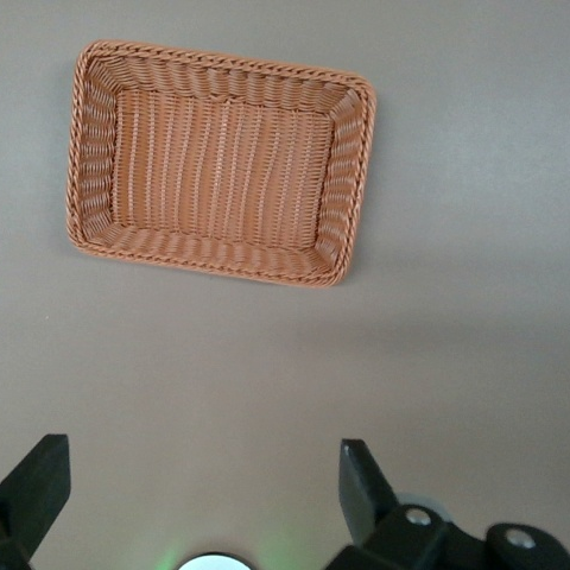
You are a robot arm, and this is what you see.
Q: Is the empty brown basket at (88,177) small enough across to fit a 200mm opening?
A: no
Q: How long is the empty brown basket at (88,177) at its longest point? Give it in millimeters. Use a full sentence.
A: Along its longest axis, the empty brown basket at (88,177) measures 345mm.
